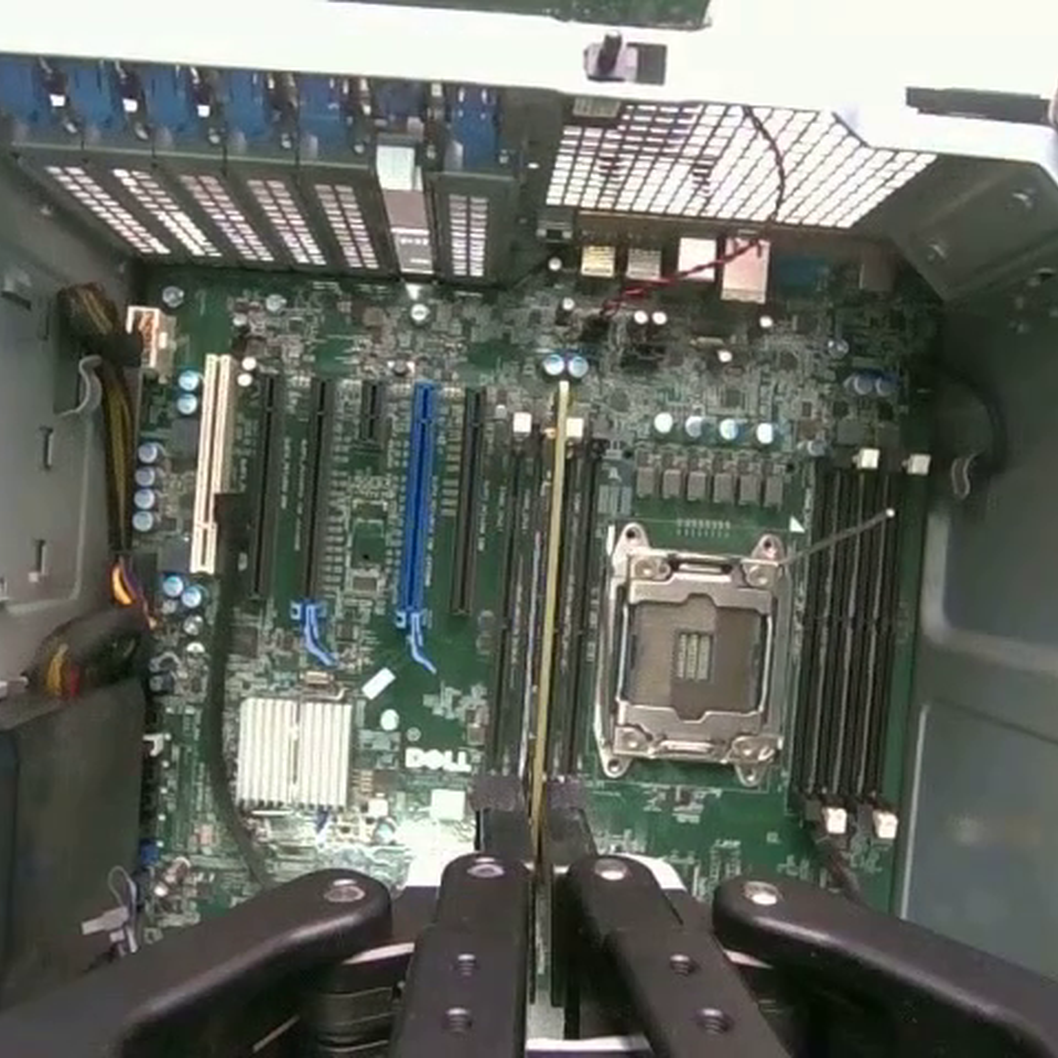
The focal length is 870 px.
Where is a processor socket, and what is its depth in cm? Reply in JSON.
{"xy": [693, 627], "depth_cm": 35.3}
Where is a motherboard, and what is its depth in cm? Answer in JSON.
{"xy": [576, 607], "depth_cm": 35.3}
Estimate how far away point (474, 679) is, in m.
0.356
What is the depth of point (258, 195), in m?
0.271
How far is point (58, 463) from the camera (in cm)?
30.5
